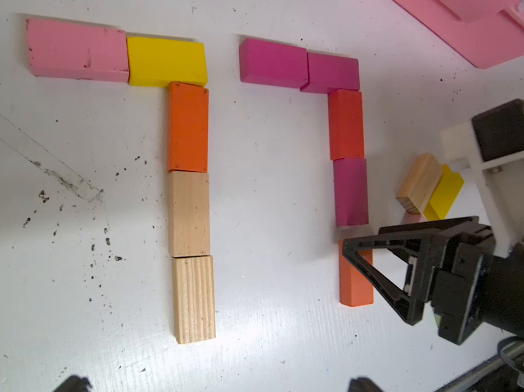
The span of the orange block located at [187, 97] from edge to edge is 2.9 cm.
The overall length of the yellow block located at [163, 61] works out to 5.6 cm.
